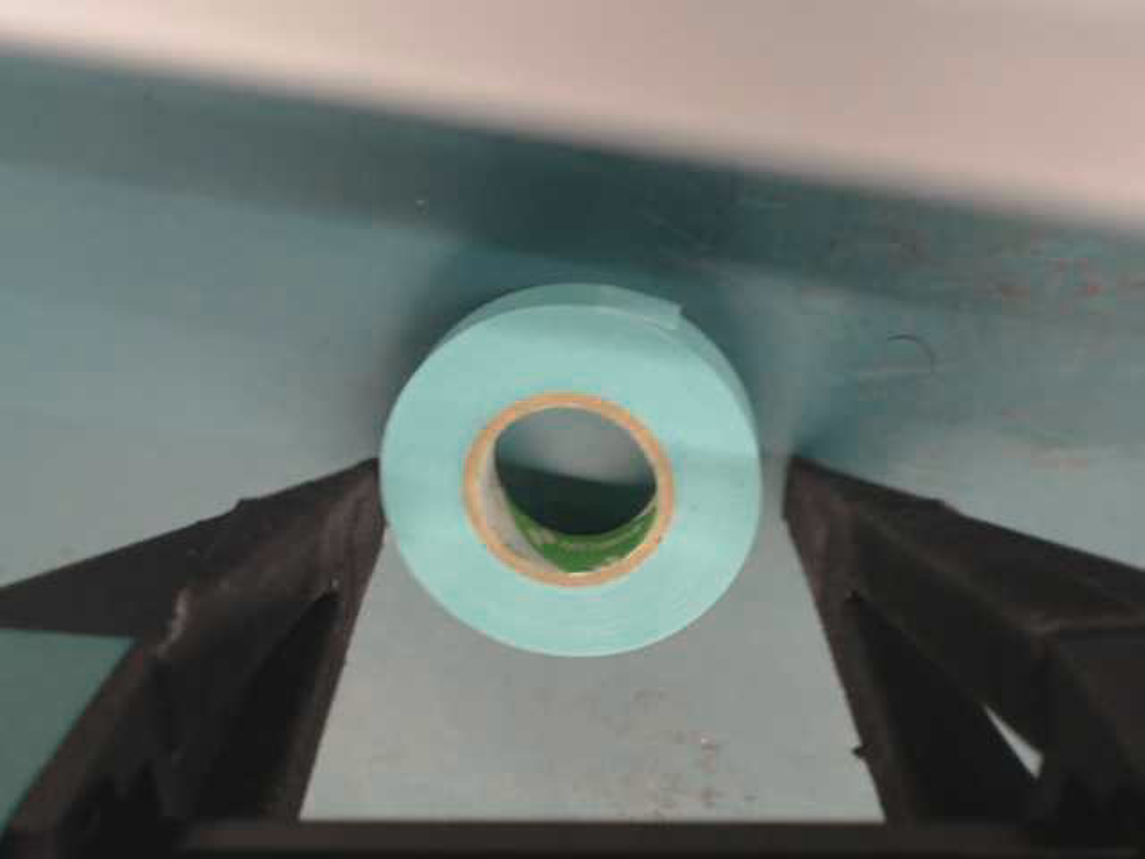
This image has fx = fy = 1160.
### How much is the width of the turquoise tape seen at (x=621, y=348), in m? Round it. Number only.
0.05

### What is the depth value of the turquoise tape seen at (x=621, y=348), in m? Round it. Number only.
0.15

